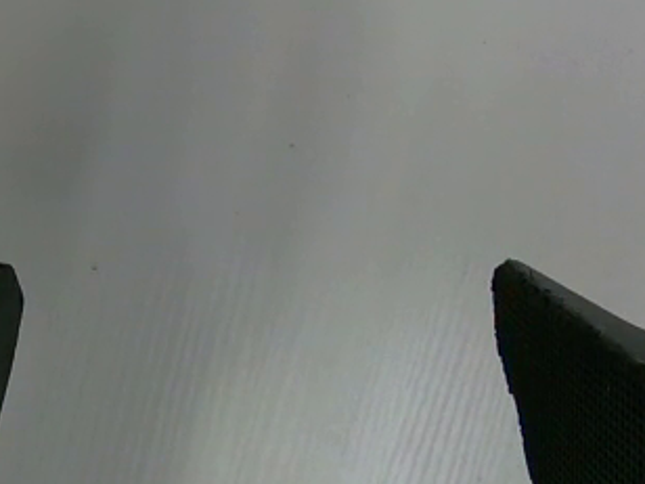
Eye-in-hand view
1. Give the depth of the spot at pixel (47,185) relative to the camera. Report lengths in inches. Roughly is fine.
approx. 12 inches
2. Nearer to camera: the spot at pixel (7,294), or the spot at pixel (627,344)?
the spot at pixel (627,344)
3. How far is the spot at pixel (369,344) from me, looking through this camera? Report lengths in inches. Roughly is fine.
approx. 13 inches
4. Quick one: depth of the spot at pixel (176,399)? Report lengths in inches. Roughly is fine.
approx. 12 inches
